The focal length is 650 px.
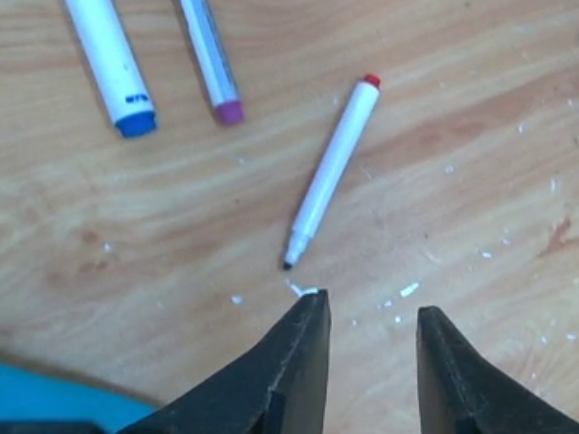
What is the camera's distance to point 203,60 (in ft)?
0.820

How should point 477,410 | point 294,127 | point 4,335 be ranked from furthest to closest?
point 294,127 > point 4,335 > point 477,410

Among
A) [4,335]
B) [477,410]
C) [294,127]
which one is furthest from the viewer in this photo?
[294,127]

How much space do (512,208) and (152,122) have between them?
0.500ft

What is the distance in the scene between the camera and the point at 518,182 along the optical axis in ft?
0.901

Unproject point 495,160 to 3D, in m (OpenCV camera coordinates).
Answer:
(0.090, -0.025, 0.274)

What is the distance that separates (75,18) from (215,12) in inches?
2.04

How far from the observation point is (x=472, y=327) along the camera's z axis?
265 mm

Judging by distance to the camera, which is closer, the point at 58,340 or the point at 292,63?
the point at 58,340

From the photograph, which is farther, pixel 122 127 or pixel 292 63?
pixel 292 63

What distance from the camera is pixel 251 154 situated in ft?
0.846

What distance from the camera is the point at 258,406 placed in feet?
0.282

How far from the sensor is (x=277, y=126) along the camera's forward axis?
0.261 metres

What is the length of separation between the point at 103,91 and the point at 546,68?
189 millimetres

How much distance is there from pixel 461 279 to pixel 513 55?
0.104m

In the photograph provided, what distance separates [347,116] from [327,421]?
0.121 meters

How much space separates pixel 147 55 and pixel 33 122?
4.8cm

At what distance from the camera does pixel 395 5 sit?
27.3 centimetres

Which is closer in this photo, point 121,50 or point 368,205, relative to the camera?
point 121,50

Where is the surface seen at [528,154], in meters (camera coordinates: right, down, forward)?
(0.106, -0.028, 0.277)

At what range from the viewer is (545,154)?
278mm

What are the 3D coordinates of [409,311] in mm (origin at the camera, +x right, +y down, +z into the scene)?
(50, 39, 262)

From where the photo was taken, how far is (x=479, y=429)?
0.073m
